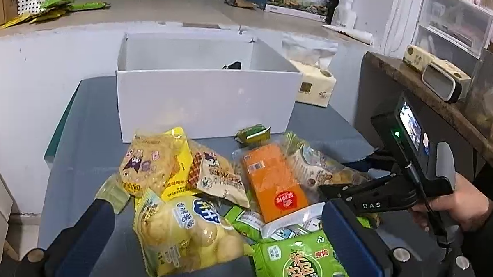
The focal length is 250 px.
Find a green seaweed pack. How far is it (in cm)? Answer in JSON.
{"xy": [302, 270], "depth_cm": 21.3}
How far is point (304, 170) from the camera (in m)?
0.321
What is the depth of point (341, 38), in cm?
72.9
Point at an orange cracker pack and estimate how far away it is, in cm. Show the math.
Position in the image: (274, 184)
Opposite edges: (250, 190), (293, 172)
Apparent size = sqrt((293 - 250)^2 + (190 - 172)^2) = 47 px
Physical size: about 5.8 cm
Depth = focal length * physical size / apparent size = 250 * 5.8 / 47 = 30.9 cm
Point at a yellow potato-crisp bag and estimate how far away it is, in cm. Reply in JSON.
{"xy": [183, 237], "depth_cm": 20.6}
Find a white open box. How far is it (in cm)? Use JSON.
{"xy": [204, 106], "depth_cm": 36.7}
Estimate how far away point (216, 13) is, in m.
0.677
